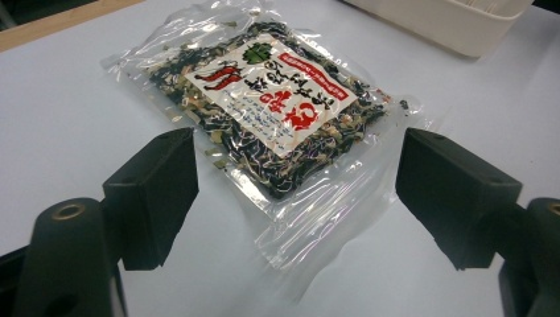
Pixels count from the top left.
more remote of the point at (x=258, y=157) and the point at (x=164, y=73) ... the point at (x=164, y=73)
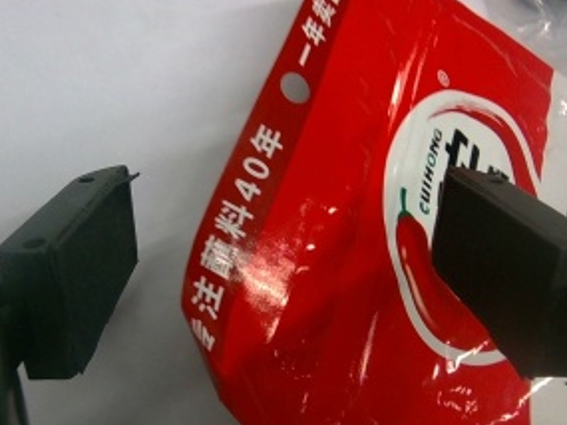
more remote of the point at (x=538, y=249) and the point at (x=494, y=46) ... the point at (x=494, y=46)
